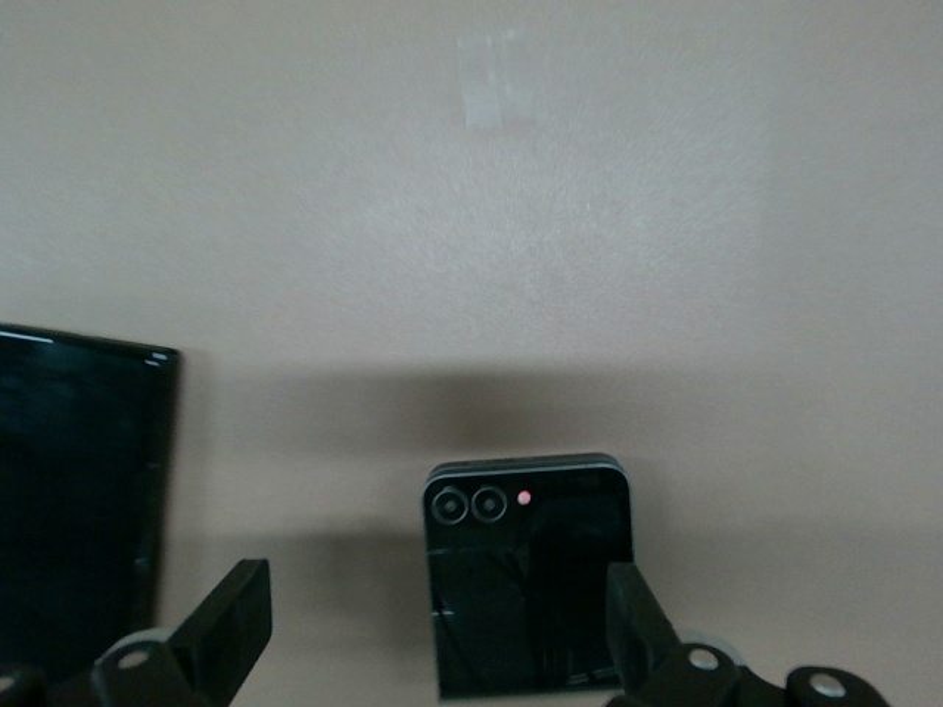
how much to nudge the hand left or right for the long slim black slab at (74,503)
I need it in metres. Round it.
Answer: 0.13 m to the left
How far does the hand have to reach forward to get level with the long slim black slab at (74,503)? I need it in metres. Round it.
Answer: Roughly 0.04 m
